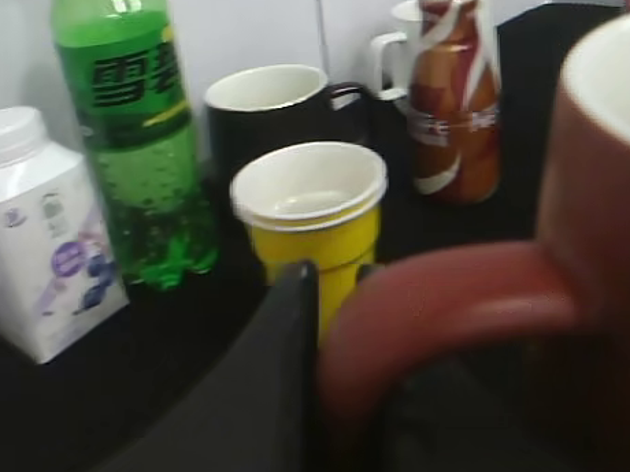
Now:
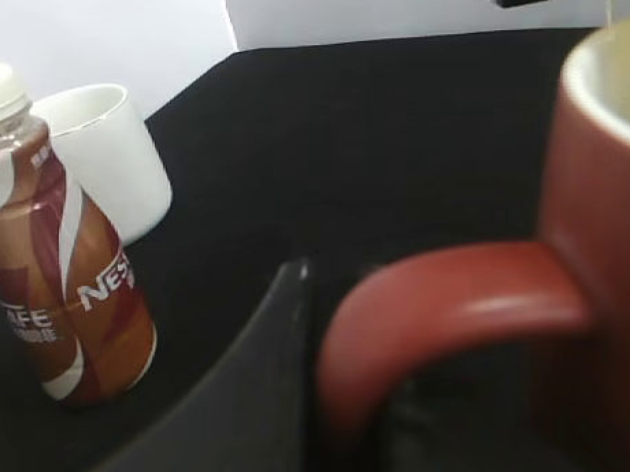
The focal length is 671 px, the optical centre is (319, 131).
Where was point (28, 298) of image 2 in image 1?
[437, 111]
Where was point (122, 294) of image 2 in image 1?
[493, 131]
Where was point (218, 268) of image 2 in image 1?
[544, 148]
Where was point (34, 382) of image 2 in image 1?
[404, 183]
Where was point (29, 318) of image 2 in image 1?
[433, 125]
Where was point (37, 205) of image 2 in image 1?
[464, 47]
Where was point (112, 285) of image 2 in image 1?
[490, 120]
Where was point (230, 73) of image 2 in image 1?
[544, 17]
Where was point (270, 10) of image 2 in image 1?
out of view
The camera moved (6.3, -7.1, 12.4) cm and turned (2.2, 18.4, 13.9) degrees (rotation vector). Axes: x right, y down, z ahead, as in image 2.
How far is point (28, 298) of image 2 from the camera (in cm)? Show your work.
Match in image 1: (437, 111)
Lens distortion: small
Corrected for the turn = (437, 111) rotated by (-2.2, -18.4, -13.9) degrees = (217, 135)
Shift in x = 217 − 28 = 189 px
Pixels from centre = 217 − 319 = -102 px
Depth = (focal length × move right − pixels from centre × move ahead) ÷ shift = (671 × 6.3 − (-102) × 12.4) ÷ 189 = (4227.3 − (-1264.8)) ÷ 189 = 5492.1 ÷ 189 = 29.1 cm
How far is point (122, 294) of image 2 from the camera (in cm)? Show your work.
Match in image 1: (493, 131)
Lens distortion: small
Corrected for the turn = (493, 131) rotated by (-2.2, -18.4, -13.9) degrees = (274, 142)
Shift in x = 274 − 122 = 152 px
Pixels from centre = 274 − 319 = -45 px
Depth = (focal length × move right − pixels from centre × move ahead) ÷ shift = (671 × 6.3 − (-45) × 12.4) ÷ 152 = (4227.3 − (-558)) ÷ 152 = 4785.3 ÷ 152 = 31.5 cm
